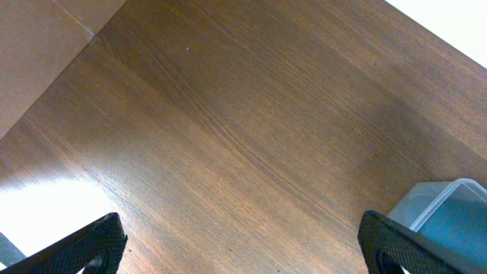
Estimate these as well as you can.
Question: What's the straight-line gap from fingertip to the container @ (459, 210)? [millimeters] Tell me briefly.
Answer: Approximately 440 millimetres.

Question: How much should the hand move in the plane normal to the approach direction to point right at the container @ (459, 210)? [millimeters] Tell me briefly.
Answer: Move the gripper 329 millimetres right and 193 millimetres down.

